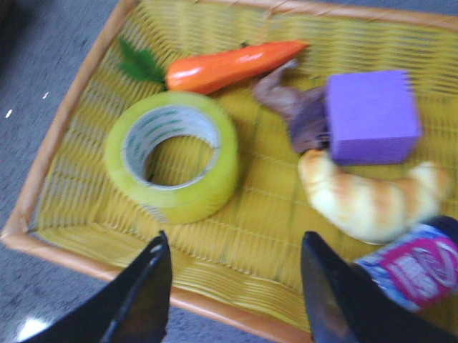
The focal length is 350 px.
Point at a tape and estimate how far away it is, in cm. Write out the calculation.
Pixel: (164, 116)
Edge pixels: (104, 157), (237, 157)
Size in the image = 237 - 104 = 133 px
True size ~ 11.0 cm
Depth = focal length * true size / size in the image = 350 * 11.0 / 133 = 28.9 cm
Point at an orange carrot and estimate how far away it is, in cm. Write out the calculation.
Pixel: (202, 74)
Edge pixels: (166, 81), (292, 57)
Size in the image = sqrt((292 - 166)**2 + (81 - 57)**2) = 128 px
True size ~ 12.7 cm
Depth = focal length * true size / size in the image = 350 * 12.7 / 128 = 34.7 cm
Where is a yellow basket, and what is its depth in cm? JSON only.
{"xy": [236, 257], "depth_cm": 29.8}
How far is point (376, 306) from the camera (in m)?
0.072
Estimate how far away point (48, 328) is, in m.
0.069
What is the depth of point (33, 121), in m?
0.390
